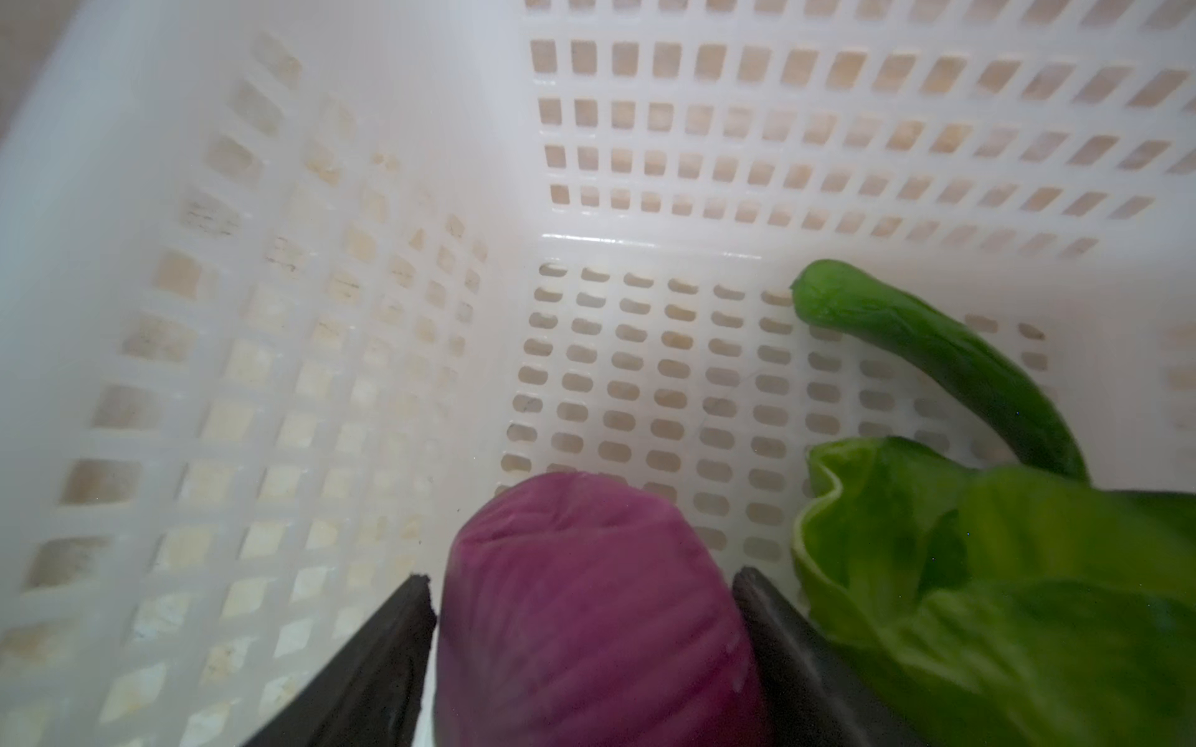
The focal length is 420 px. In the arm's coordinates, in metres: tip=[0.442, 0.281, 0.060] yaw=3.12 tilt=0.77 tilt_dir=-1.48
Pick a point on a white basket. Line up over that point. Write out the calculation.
White basket: pixel (351, 188)
Going straight down, the gripper lands at: (592, 562)
Offset right in the picture ≈ -0.048 m
Offset up in the picture ≈ 0.083 m
Picture right, in the arm's axes = (cos(yaw), sin(yaw)) = (cos(3.12), sin(3.12)) = (-1.000, 0.022)
Picture up, in the arm's axes = (-sin(yaw), cos(yaw)) = (-0.022, -1.000)
Move = offset right · picture right + offset up · picture up = -0.048 · (-1.000, 0.022) + 0.083 · (-0.022, -1.000) = (0.046, -0.084) m
Goal = tip + move = (0.442, 0.281) + (0.046, -0.084) = (0.488, 0.197) m
Distance to move = √(0.046² + (-0.084)²) = 0.096 m
Lined up to begin with (within 0.02 m)? 0.096 ≥ 0.02, so no
